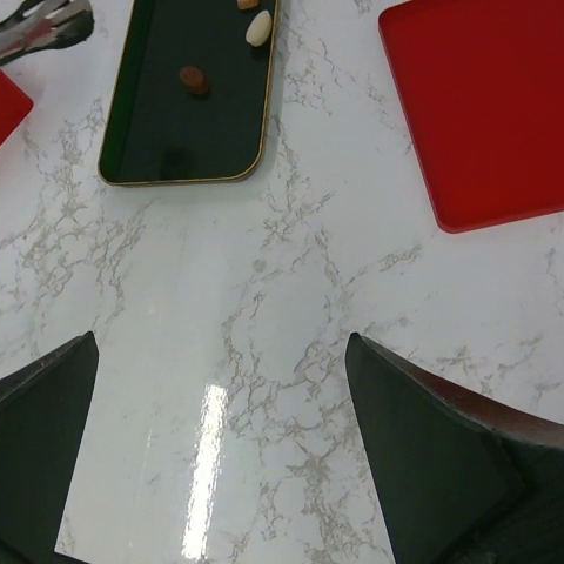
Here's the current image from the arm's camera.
lateral correction for the tray located at <165, 135>: left
fingertips to the brown chocolate located at <192, 75>: 17 in
the tray located at <165, 135> along-axis offset from the jaw tips: 15 in
